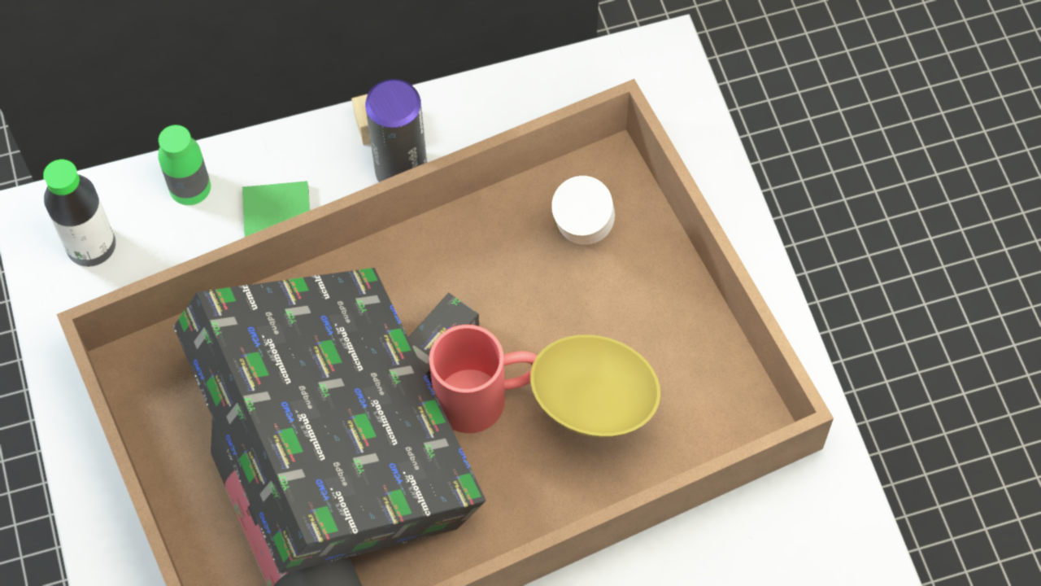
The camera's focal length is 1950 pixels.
Operator: The can at x=395, y=128 is how far from the cylinder at x=583, y=210?
Robot: 0.19 metres
Operator: Estimate the camera's range to the point at x=967, y=526.
Robot: 2.44 metres
Operator: Find the real distance, not the image one, between the bowl at x=594, y=386 and the box at x=327, y=416.
Robot: 0.25 metres
Operator: Tell me if the cylinder at x=583, y=210 is beyond 2.5 metres from the camera. Answer yes or no.
Robot: no
Operator: What depth does the camera see the bowl at x=594, y=386 at?
Robot: 1.80 metres
Operator: Check whether the distance from the camera to the can at x=395, y=128 exceeds 2.7 metres. Answer yes or no.
Robot: no
Operator: Let me check the distance from the point at x=635, y=85 to the point at x=848, y=390.
Robot: 0.76 metres
